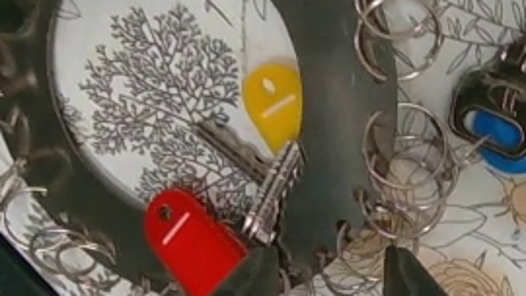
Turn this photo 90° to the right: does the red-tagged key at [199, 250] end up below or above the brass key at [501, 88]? above
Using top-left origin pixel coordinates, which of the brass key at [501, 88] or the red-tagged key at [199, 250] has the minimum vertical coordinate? the brass key
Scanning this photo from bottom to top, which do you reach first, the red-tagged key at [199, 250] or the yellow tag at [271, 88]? the red-tagged key
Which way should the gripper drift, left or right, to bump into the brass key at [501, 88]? right
